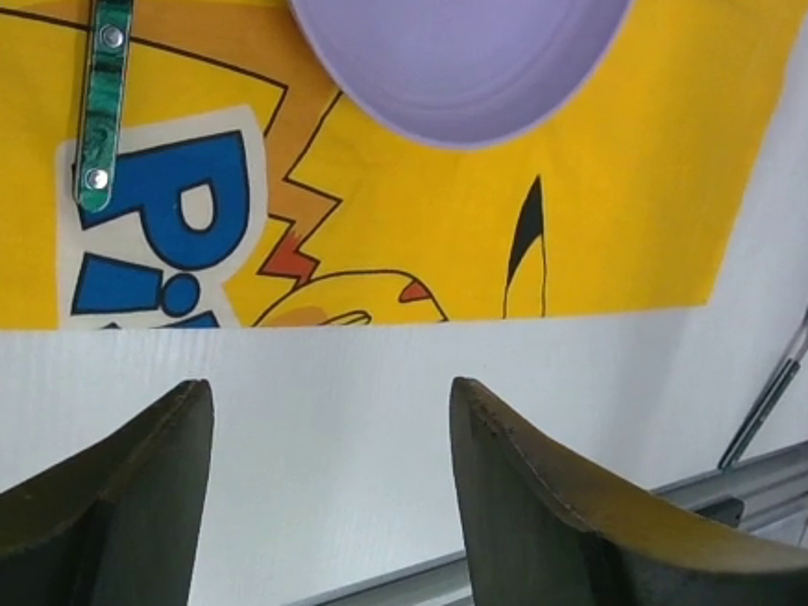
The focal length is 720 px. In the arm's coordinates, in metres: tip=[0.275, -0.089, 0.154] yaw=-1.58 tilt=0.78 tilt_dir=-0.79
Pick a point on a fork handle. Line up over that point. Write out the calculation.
Fork handle: pixel (106, 34)
Where the gripper would land: (110, 247)
Gap right in the image ≈ 0.003 m
Gap up in the image ≈ 0.072 m
Image right, in the arm's axes = (cos(yaw), sin(yaw)) = (cos(-1.58), sin(-1.58)) = (-0.009, -1.000)
Image up, in the arm's axes = (-sin(yaw), cos(yaw)) = (1.000, -0.009)
Move = gap right · image right + gap up · image up = 0.003 · (-0.009, -1.000) + 0.072 · (1.000, -0.009) = (0.072, -0.004) m
Target = tip + move = (0.275, -0.089) + (0.072, -0.004) = (0.347, -0.093) m
Distance to move = √(0.072² + (-0.004)²) = 0.072 m
Lined up before the move (within 0.02 m)? 0.072 ≥ 0.02, so no
